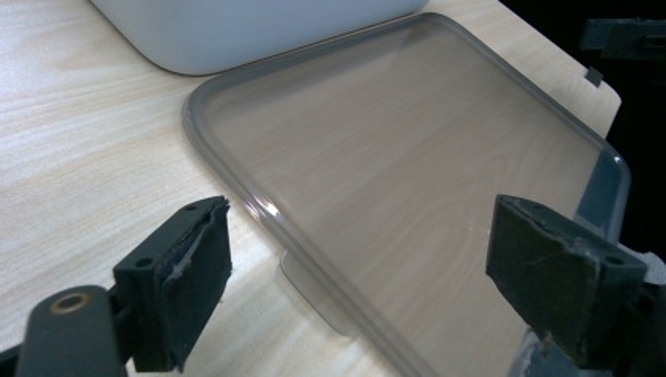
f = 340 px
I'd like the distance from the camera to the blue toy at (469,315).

There isn't a blue toy in this view.

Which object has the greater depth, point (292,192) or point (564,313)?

Point (292,192)

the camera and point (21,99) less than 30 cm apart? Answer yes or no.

Yes

